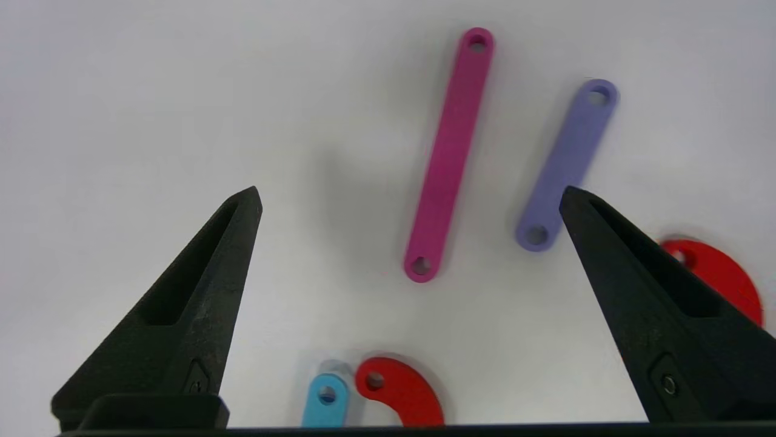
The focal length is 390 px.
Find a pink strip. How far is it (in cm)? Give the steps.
Pixel: (475, 47)
Edge pixels: (417, 282), (481, 28)
Apparent size = sqrt((481 - 417)^2 + (282 - 28)^2) = 262 px
Actual size ≈ 12.8 cm
Distance from the camera = focal length * actual size / apparent size = 390 * 12.8 / 262 = 19.1 cm
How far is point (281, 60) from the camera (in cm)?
21.5
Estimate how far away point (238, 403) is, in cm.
20.7
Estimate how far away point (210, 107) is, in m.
0.219
